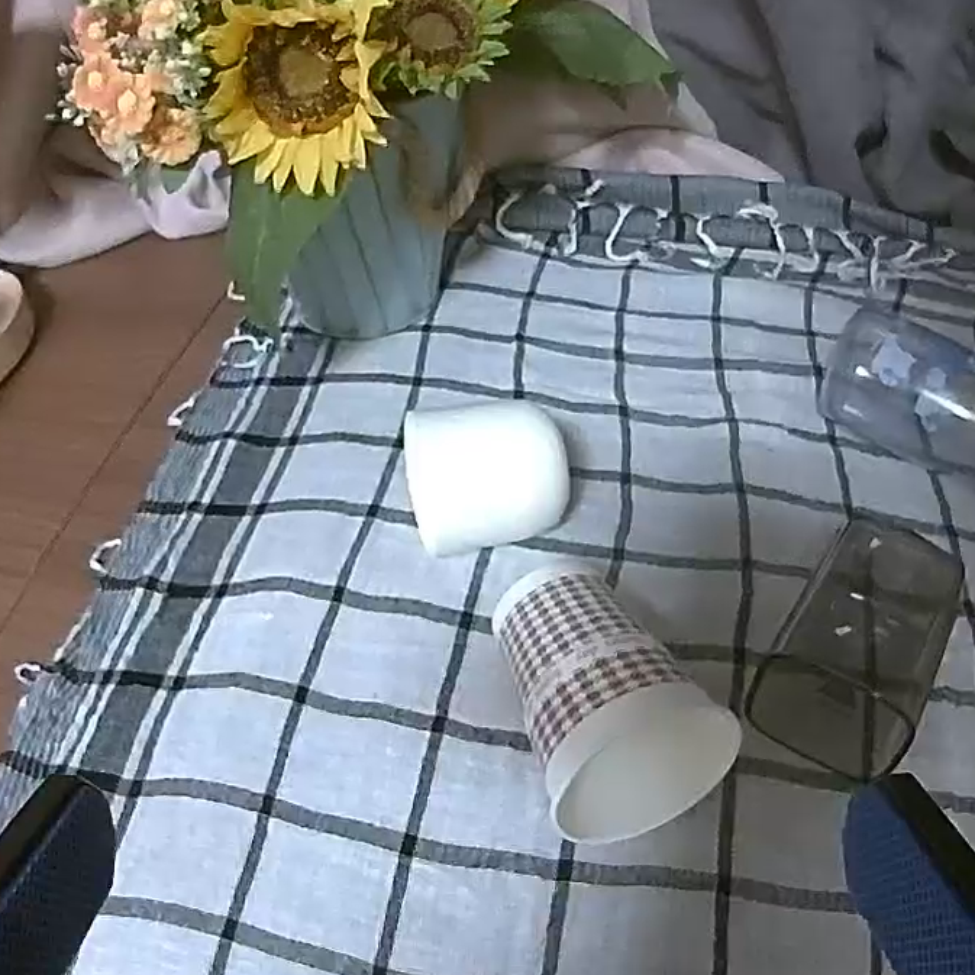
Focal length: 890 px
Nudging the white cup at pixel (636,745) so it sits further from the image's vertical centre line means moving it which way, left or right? right
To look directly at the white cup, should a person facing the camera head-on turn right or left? left
